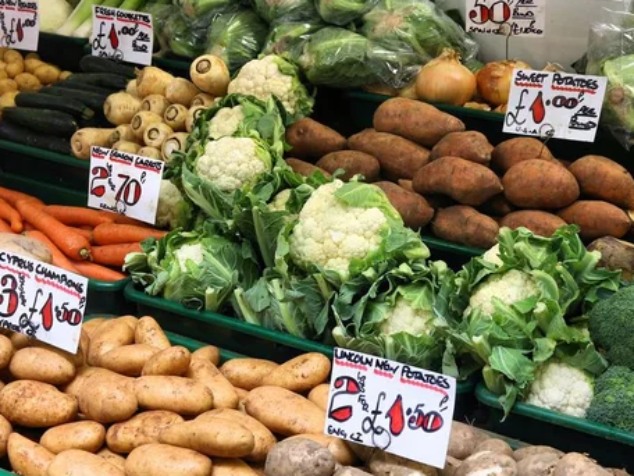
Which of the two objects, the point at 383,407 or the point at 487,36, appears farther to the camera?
the point at 487,36

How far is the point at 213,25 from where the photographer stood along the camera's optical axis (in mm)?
3810

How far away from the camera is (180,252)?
2782 millimetres

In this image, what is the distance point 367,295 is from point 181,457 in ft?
2.31

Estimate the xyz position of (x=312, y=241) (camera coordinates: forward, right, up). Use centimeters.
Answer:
(255, -1, -1)

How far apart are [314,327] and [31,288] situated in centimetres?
70

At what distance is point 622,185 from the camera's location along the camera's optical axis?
280cm

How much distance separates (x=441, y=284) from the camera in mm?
2453

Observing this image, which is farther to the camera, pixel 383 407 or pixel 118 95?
pixel 118 95

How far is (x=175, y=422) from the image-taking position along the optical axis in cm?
205

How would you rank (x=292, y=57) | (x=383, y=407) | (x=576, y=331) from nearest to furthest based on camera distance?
1. (x=383, y=407)
2. (x=576, y=331)
3. (x=292, y=57)

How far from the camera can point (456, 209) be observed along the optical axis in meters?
2.87

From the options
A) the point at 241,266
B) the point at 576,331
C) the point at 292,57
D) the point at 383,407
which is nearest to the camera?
the point at 383,407

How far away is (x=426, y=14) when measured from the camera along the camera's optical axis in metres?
3.50

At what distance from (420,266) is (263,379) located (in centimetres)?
49

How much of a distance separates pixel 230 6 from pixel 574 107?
63.5 inches

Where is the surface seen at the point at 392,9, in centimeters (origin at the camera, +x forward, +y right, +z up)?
(350, 27, 82)

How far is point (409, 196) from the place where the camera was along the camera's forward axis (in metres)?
2.86

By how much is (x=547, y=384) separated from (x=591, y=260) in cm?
37

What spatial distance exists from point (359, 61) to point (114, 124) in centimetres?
99

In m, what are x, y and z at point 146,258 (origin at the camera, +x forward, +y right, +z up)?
(2.85, -0.49, -0.06)

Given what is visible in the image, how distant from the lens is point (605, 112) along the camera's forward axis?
3.04 m

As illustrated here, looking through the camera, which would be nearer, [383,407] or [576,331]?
[383,407]
